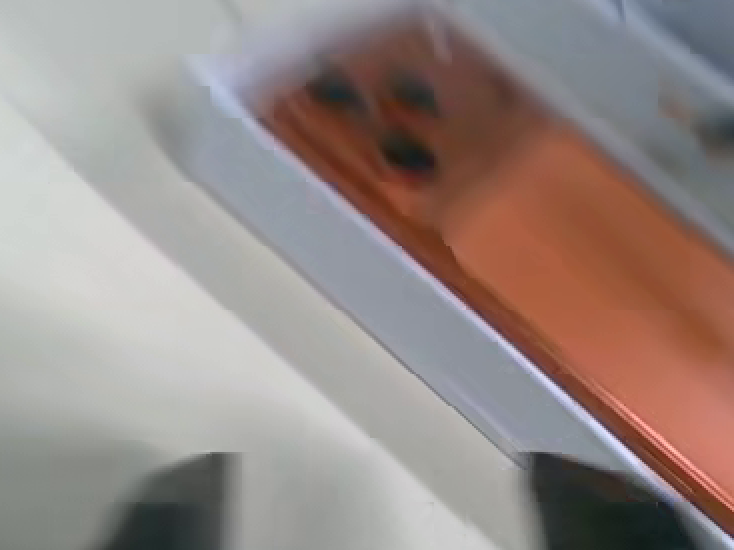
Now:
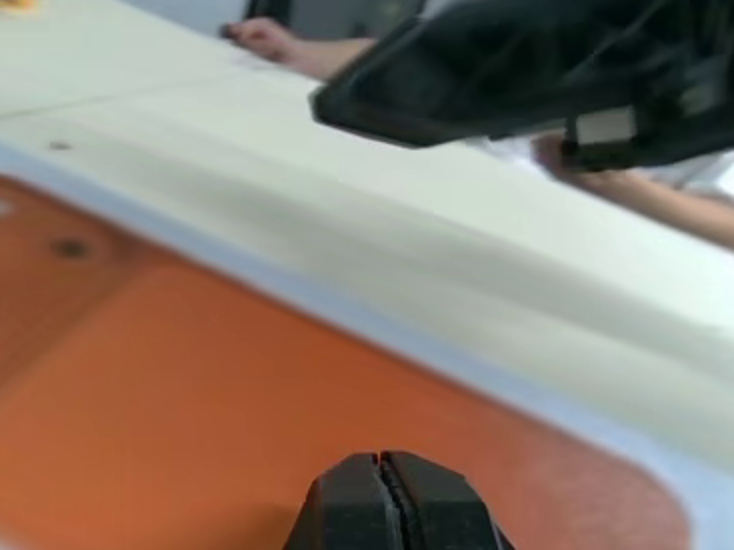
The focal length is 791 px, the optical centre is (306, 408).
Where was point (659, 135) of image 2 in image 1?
out of view
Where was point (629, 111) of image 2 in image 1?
out of view
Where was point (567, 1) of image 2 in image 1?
out of view
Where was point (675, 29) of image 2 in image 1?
out of view
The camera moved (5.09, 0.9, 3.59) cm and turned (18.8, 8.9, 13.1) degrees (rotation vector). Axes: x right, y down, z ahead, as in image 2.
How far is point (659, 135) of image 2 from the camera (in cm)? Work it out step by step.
Same point in image 1: out of view, so can't triangulate
Estimated depth ≈ 18.8 cm
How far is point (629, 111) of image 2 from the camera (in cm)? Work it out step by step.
Same point in image 1: out of view, so can't triangulate
Estimated depth ≈ 18.4 cm
